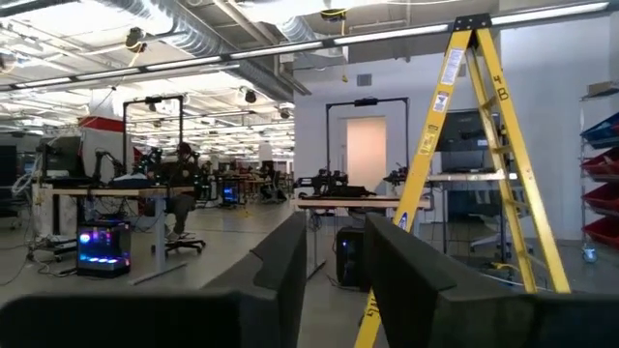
depth of the yellow ladder near (515, 145) (feet): 5
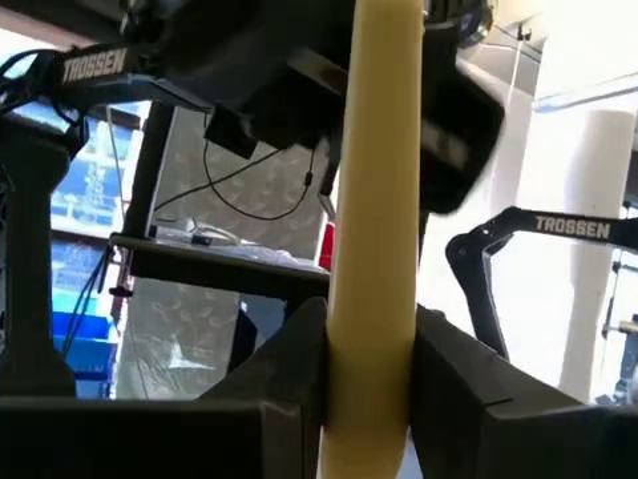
depth of the surface at (509, 75) (feet): 7
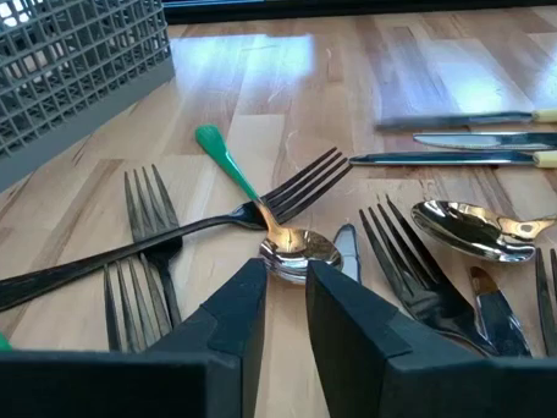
depth of the surface at (368, 153) (feet): 1
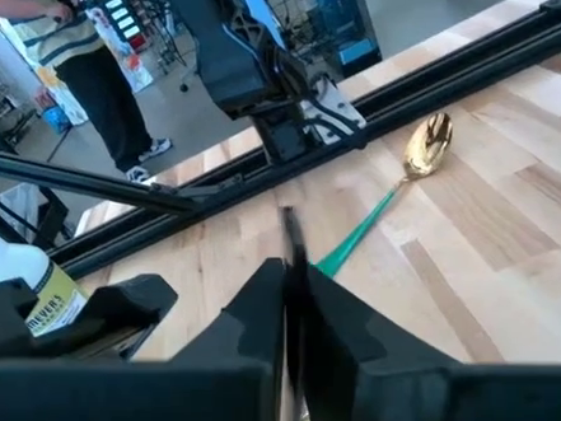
depth of the surface at (177, 80) (feet): 12
